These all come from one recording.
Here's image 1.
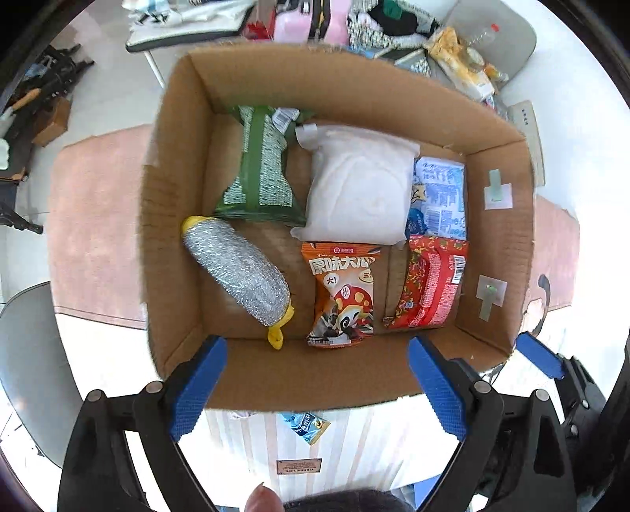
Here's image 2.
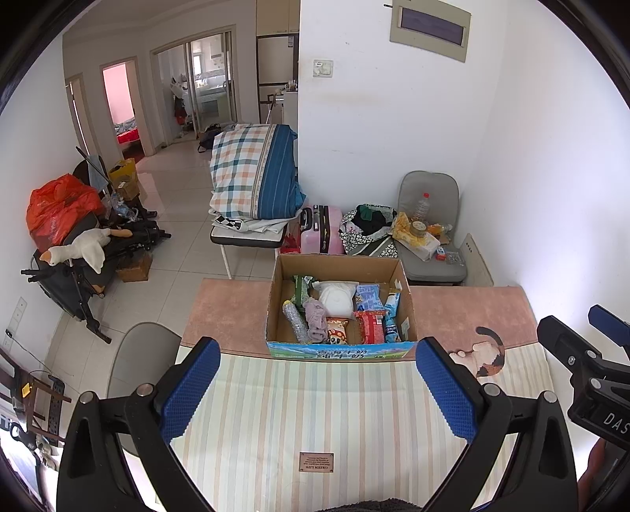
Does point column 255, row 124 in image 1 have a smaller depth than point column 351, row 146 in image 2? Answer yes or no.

Yes

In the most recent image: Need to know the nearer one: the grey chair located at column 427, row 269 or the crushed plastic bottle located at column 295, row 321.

crushed plastic bottle

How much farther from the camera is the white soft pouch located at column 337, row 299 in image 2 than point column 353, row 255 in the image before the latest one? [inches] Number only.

16.1

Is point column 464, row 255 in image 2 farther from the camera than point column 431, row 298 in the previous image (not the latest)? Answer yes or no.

Yes

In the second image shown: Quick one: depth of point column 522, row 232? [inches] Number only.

29.8

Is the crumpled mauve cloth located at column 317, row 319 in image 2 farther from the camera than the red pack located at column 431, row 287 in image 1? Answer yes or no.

Yes

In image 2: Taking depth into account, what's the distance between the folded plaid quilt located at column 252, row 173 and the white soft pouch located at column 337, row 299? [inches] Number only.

36.2

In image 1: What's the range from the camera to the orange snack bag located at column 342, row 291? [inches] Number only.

8.7

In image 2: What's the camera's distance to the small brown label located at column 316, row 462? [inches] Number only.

16.1

